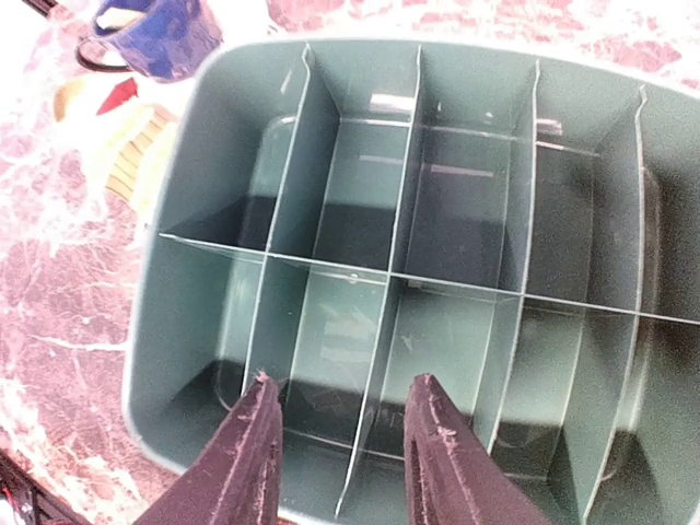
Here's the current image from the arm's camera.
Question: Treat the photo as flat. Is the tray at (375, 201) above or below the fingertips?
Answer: Above

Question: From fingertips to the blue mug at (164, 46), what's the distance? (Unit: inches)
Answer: Approx. 11.2in

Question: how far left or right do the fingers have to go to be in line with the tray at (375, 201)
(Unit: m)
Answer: 0.020m right

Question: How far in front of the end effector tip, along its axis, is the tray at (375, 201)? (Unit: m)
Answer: Approx. 0.170m

